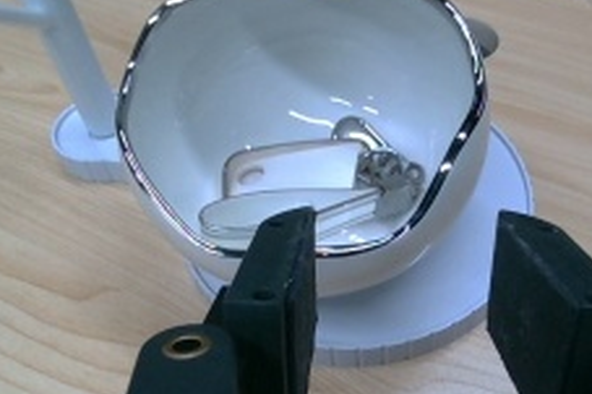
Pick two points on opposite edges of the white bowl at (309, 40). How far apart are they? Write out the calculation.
Physical span ≈ 13.0 cm
Edge pixels: (118, 92), (485, 142)
Apparent span = sqrt((485 - 118)^2 + (142 - 92)^2) = 370 px
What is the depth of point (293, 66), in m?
0.26
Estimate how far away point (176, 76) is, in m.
0.23
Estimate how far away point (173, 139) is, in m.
0.24
